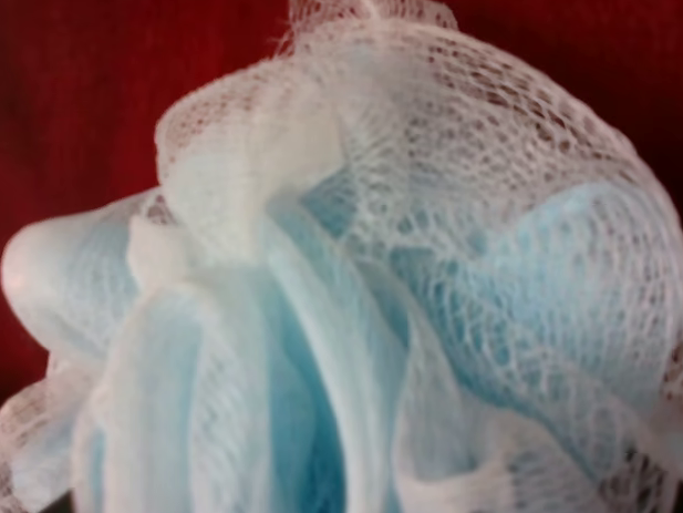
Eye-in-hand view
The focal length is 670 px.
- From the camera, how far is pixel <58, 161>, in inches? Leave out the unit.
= 5.9
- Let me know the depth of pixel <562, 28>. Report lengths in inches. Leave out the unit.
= 5.1
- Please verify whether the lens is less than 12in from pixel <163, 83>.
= yes
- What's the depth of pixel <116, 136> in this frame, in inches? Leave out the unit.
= 5.7
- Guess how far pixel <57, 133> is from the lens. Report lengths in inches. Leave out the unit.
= 5.8
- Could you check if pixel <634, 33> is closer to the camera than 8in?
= yes
